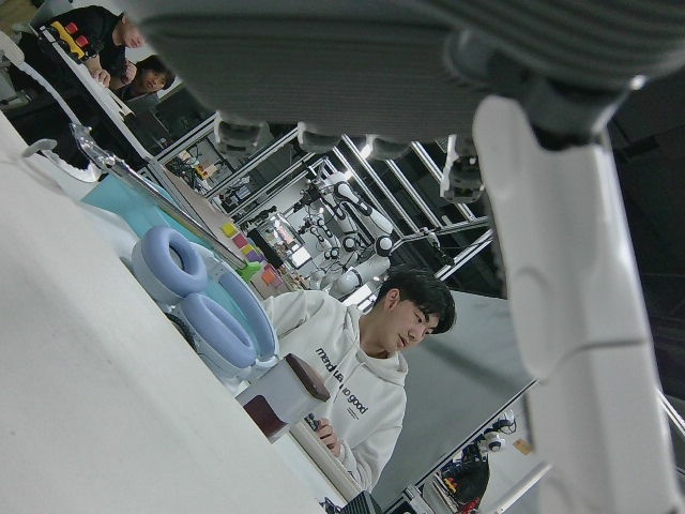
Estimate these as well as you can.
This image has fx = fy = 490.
Input: Distance of the point at <69, 253> from the lens? Tell me briefly.
Output: Maybe 352 millimeters.
Input: Please tell me whether the point at <141, 424> or the seated person at <358, 364> is farther from the camera. Tell me briefly.
Output: Probably the seated person at <358, 364>.
Input: What is the Euclidean distance between the point at <330, 475> and the seated person at <358, 364>? Tell me briefly.
Output: roughly 481 millimeters
Input: The point at <117, 346> — depth? Tell me briefly.
Output: Maybe 312 millimeters.
Input: Could you estimate how far the point at <197, 25> is from the camera? Tell me briefly.
Output: Depth: 75 millimeters.
Input: How far from the point at <141, 424> is the point at <69, 253>? Tell me briefly.
Output: My estimate is 151 millimeters.
Input: Tell me how far into the scene the point at <48, 218> sits, measured from the camera. Tell me briefly.
Output: Maybe 364 millimeters.
